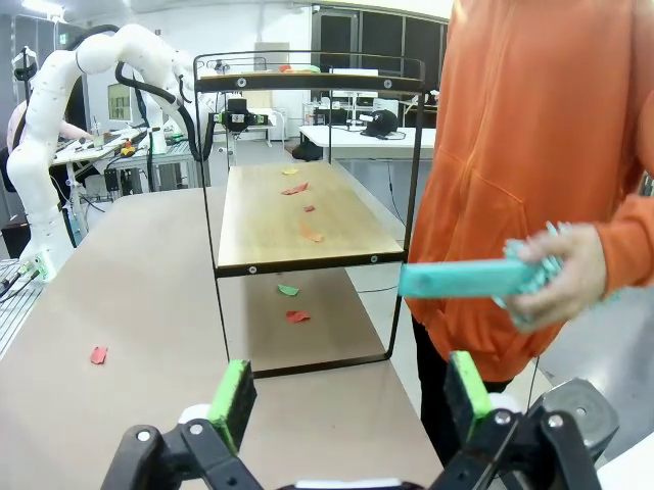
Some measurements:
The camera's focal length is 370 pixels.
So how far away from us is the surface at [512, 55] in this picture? 41.2 centimeters
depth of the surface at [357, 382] 42.9 centimeters
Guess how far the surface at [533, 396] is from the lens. 133.6 centimeters
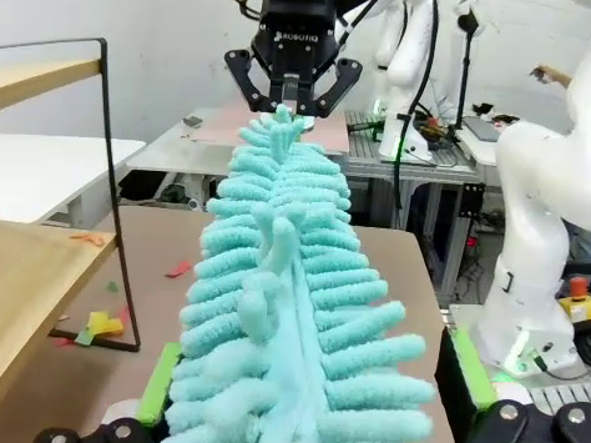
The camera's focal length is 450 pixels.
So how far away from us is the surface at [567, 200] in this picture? 54.3 centimeters
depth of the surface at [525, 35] 286.5 centimeters
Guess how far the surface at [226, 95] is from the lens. 323.6 centimeters
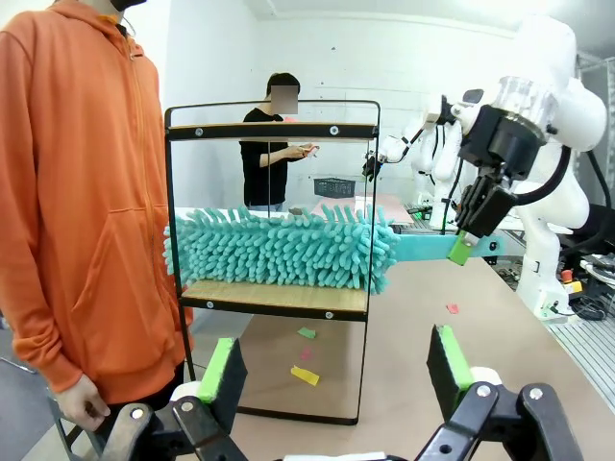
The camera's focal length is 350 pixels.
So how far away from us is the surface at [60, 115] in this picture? 36.2 centimeters
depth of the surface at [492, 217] 32.9 centimeters
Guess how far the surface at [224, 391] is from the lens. 11.0 centimeters
